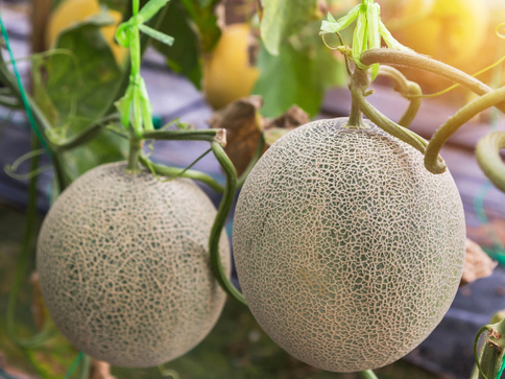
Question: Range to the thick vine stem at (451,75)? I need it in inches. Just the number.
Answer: 17.5

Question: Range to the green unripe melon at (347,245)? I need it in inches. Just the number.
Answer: 18.2

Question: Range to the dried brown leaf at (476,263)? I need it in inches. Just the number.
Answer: 22.1

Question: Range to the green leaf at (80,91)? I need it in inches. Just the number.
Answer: 31.0

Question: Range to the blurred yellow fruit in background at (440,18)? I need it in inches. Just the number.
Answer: 42.9

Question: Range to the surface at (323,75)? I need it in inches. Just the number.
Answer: 37.6

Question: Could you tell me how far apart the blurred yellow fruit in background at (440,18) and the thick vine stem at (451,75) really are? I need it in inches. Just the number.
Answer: 26.4

